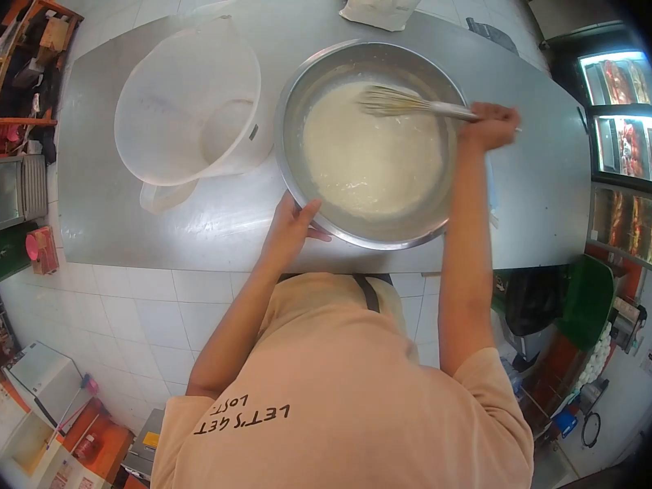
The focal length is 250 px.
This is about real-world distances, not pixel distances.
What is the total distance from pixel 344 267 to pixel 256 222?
245 millimetres

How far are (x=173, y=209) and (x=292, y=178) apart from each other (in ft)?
1.033

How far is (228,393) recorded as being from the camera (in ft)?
0.745

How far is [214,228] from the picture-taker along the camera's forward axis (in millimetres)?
506

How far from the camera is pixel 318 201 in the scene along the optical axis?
1.230ft

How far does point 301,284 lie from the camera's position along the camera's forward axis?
50.3 centimetres

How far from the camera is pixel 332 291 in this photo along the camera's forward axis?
0.471 m

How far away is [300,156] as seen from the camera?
45.9 centimetres

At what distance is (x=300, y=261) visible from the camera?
61.1cm

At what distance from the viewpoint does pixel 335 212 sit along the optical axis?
0.487m

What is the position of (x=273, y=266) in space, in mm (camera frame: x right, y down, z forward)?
(-74, 31, 347)

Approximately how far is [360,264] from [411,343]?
0.978ft

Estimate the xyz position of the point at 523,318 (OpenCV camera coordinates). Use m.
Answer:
(0.861, 0.313, 0.794)

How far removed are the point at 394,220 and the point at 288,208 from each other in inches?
9.50

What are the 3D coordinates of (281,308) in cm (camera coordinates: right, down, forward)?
(-8.0, 11.6, 43.8)

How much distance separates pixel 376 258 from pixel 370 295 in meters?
0.215

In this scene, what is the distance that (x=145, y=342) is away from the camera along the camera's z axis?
1.444 m
